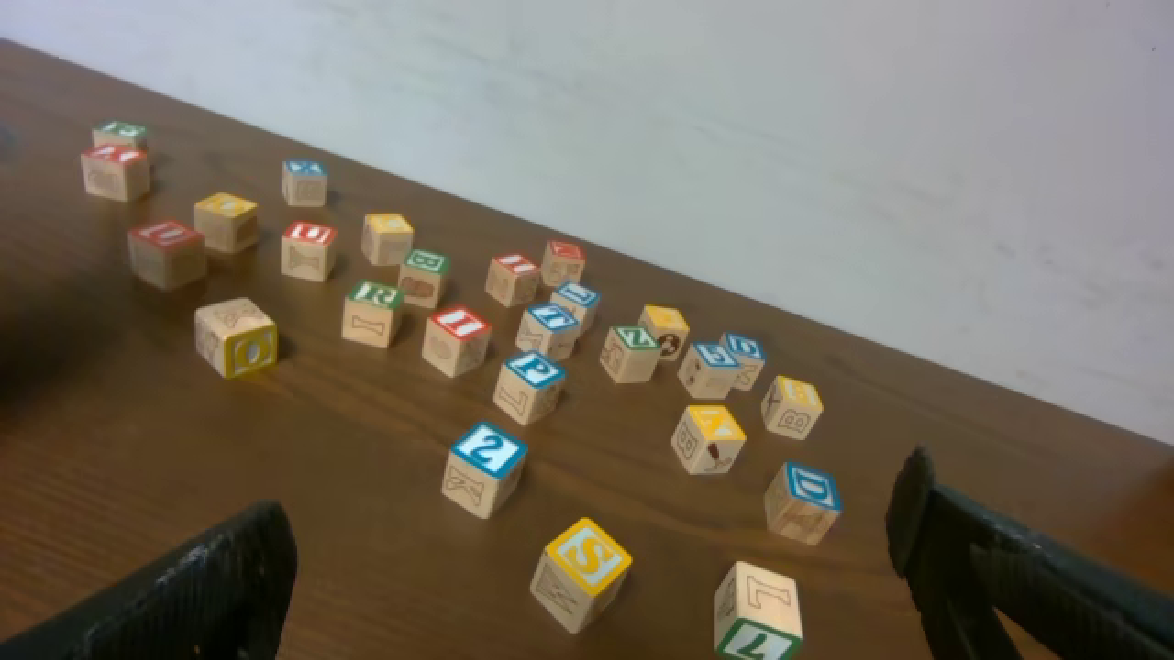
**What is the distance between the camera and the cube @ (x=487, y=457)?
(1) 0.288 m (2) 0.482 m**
1

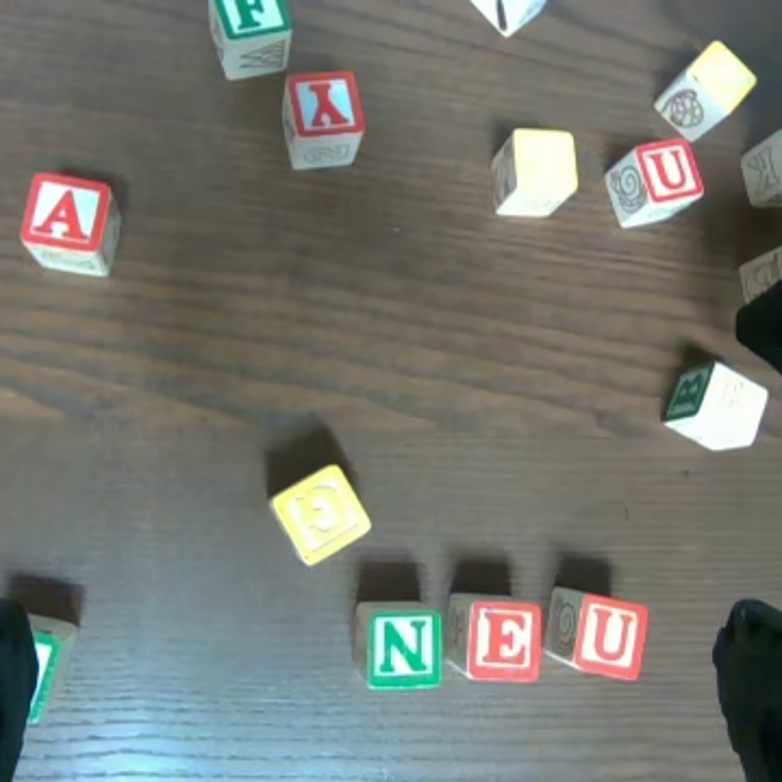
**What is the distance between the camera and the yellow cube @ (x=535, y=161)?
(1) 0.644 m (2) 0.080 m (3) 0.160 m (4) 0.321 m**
4

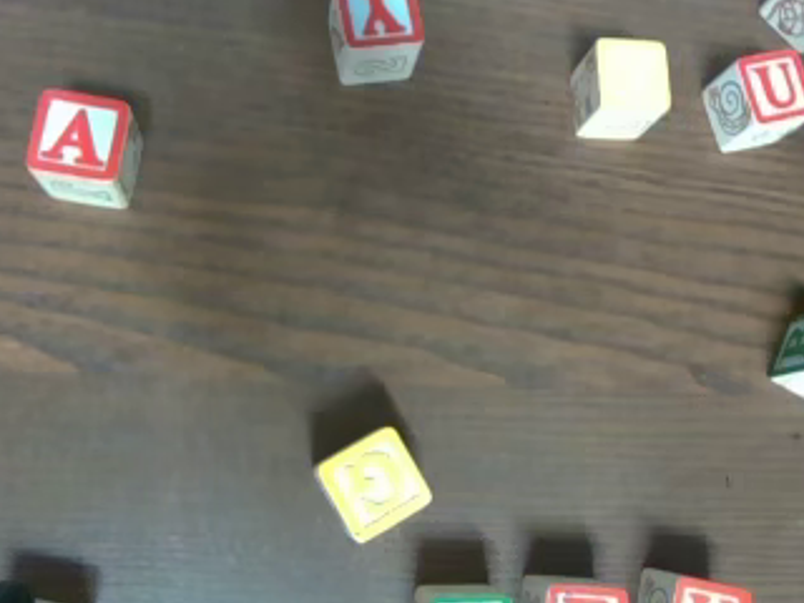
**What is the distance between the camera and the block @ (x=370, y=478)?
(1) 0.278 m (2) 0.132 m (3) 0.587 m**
1

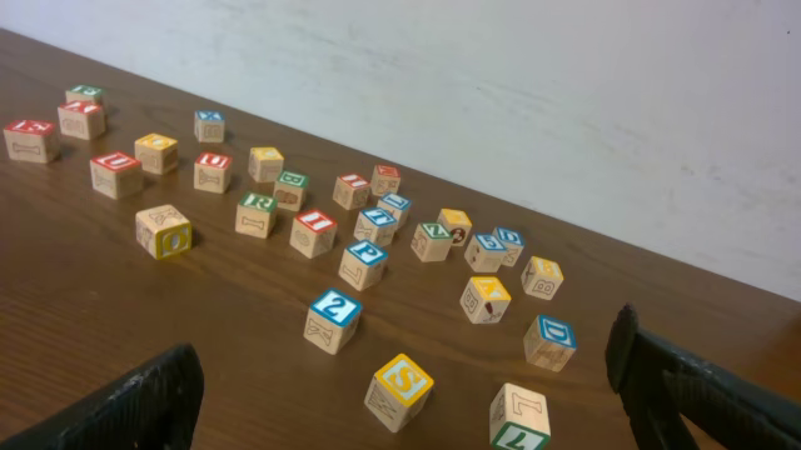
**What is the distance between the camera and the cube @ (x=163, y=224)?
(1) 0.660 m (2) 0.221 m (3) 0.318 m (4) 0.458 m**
3

